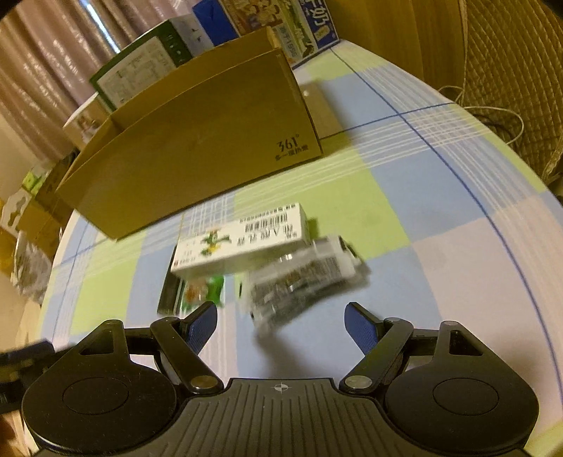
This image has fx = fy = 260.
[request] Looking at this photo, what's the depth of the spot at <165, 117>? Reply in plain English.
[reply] From the viewpoint of this photo, the spot at <165, 117> is 21.5 centimetres away.
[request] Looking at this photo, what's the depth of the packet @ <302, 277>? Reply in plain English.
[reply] From the viewpoint of this photo, the packet @ <302, 277> is 17.8 centimetres away.
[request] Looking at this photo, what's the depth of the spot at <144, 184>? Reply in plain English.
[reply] From the viewpoint of this photo, the spot at <144, 184> is 27.9 centimetres away.
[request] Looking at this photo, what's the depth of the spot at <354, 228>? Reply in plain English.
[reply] From the viewpoint of this photo, the spot at <354, 228> is 21.5 centimetres away.
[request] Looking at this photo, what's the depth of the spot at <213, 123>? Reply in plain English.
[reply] From the viewpoint of this photo, the spot at <213, 123> is 23.1 centimetres away.
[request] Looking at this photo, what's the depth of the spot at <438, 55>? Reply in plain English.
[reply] From the viewpoint of this photo, the spot at <438, 55> is 57.5 centimetres away.
